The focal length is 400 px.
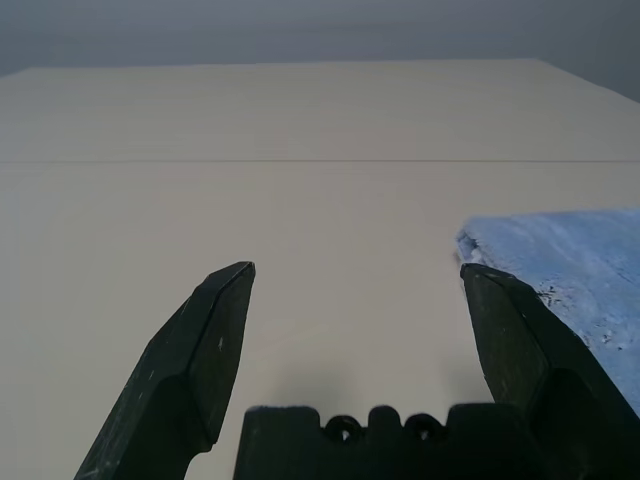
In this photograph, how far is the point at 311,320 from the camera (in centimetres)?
21.1

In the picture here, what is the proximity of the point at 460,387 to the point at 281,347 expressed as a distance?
0.277 feet

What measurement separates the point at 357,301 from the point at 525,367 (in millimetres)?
139

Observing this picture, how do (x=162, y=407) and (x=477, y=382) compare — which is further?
(x=477, y=382)

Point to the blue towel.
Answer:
[576,276]

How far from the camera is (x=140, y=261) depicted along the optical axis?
0.865 ft

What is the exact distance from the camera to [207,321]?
3.65 inches

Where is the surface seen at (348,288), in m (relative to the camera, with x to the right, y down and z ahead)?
(0.019, 0.025, 0.233)

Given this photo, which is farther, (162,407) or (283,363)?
(283,363)

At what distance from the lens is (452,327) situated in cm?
20.3

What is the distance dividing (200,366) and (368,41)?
2.708ft

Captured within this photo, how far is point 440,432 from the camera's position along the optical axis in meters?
0.063

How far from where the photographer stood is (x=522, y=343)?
0.292 feet

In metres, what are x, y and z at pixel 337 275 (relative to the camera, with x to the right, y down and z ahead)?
(0.013, 0.018, 0.244)

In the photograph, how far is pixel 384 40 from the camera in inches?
30.44

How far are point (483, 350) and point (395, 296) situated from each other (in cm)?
11.9

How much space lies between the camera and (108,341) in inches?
7.95

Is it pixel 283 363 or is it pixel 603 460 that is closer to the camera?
pixel 603 460
